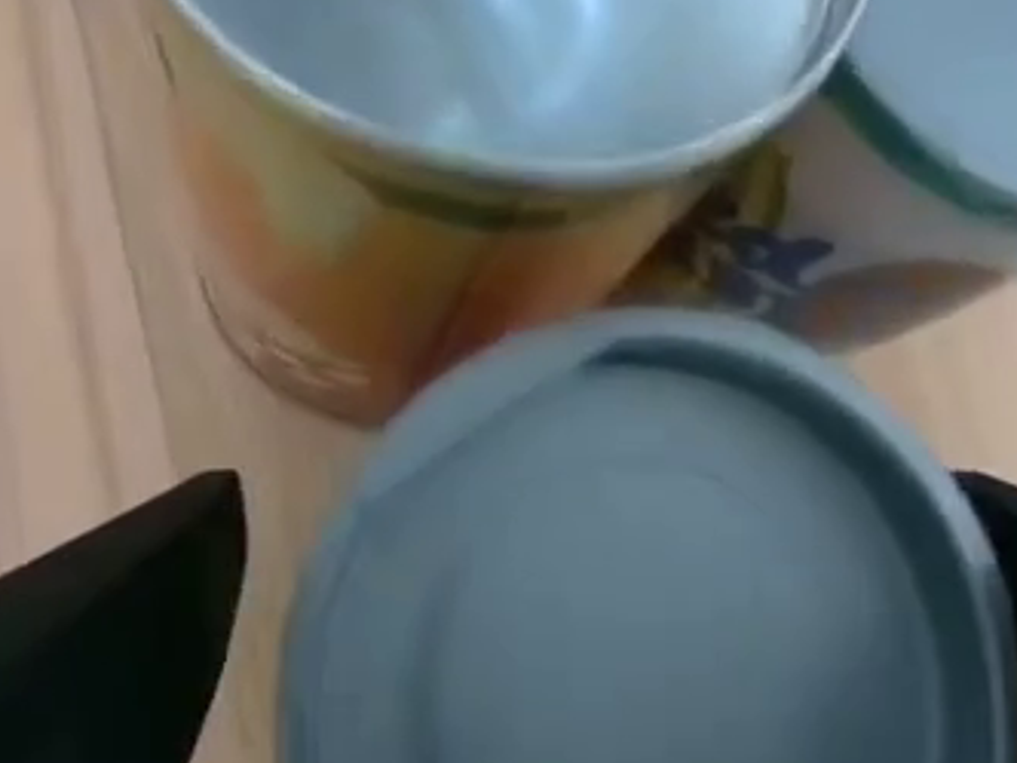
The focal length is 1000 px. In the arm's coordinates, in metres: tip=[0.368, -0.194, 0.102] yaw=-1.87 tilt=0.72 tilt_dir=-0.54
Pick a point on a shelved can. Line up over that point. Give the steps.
Shelved can: pixel (657, 608)
Going straight down, the gripper lands at: (608, 506)
Error right in the picture ≈ -0.002 m
Error up in the picture ≈ -0.012 m
Picture right, in the arm's axes = (cos(yaw), sin(yaw)) = (cos(-1.87), sin(-1.87)) = (-0.295, -0.956)
Picture up, in the arm's axes = (-sin(yaw), cos(yaw)) = (0.956, -0.295)
Move = error right × picture right + error up × picture up = -0.002 × (-0.295, -0.956) + (-0.012) × (0.956, -0.295) = (-0.011, 0.005) m
New position = tip + move = (0.368, -0.194) + (-0.011, 0.005) = (0.357, -0.189) m
Distance to move = √((-0.011)² + 0.005²) = 0.012 m
Lined up to begin with (within 0.02 m)? 0.012 < 0.02, so yes
